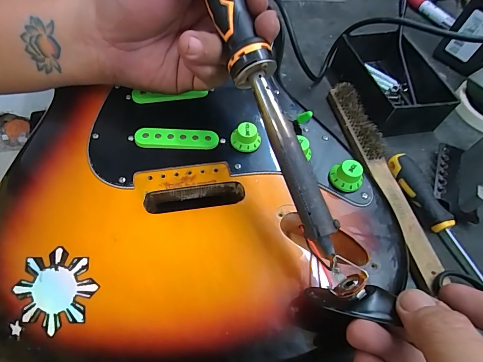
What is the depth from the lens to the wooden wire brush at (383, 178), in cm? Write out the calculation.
Edges: (337, 83), (434, 279)
Physical span parallel to the image plane ≈ 21.1 cm
Span in the image = √((434 − 337)² + (279 − 83)²) = 219 px
Focal length ≈ 320 px
Depth = focal length × physical span ÷ span in the image = 320 × 21.1 ÷ 219 = 30.8 cm
